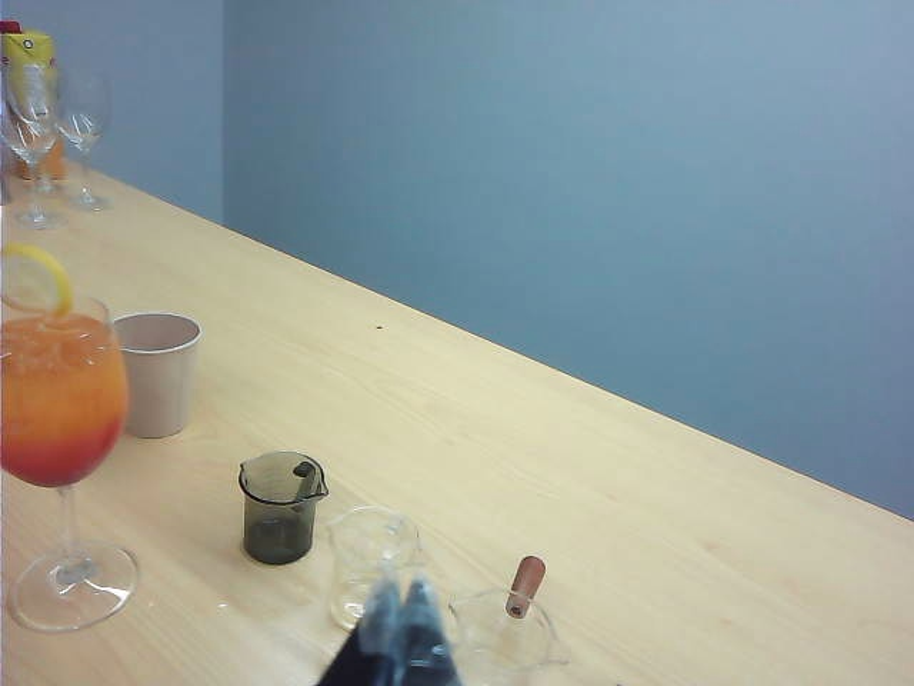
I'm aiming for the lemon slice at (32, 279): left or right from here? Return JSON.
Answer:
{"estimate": "left"}
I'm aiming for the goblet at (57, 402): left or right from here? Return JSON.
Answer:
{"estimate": "left"}
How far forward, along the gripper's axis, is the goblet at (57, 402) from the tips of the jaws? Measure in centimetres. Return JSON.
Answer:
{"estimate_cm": 20.4}
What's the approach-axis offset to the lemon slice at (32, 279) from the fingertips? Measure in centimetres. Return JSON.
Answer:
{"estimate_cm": 25.4}
